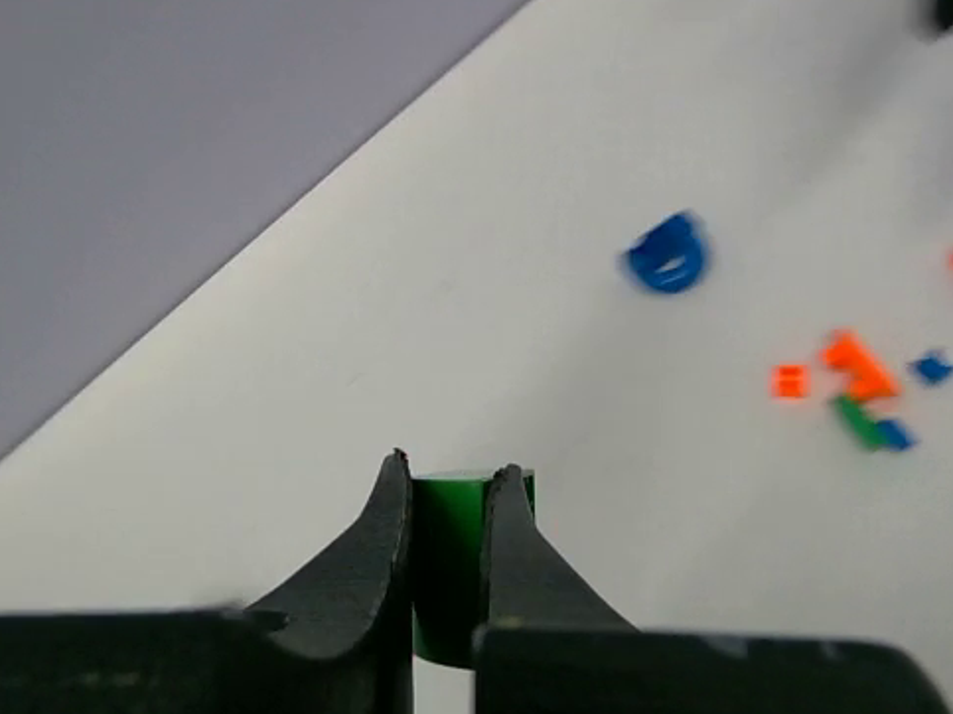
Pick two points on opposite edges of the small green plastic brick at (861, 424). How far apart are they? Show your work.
Real size ≈ 3.2 cm
Endpoints: (838, 397), (880, 447)
Size in the image = √((880 - 838)² + (447 - 397)²) = 65 px
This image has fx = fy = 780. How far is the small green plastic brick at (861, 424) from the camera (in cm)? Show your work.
Distance from the camera = focal length × real size / size in the image = 780 × 3.2 / 65 = 38.4 cm
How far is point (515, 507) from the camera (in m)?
0.118
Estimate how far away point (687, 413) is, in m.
0.429
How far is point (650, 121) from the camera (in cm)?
54.0
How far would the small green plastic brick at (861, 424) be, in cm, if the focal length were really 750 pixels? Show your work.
Distance from the camera = focal length × real size / size in the image = 750 × 3.2 / 65 = 36.9 cm
